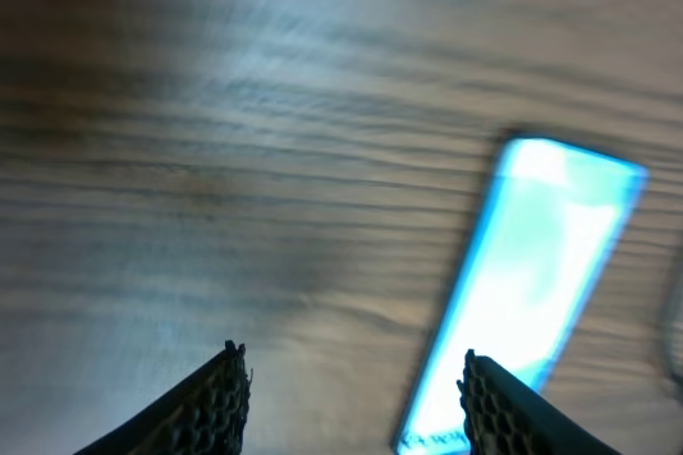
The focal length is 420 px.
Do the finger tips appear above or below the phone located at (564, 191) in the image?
below
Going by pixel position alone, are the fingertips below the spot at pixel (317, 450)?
no
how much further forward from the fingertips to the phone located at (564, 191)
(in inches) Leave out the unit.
3.0
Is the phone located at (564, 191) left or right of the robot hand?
right
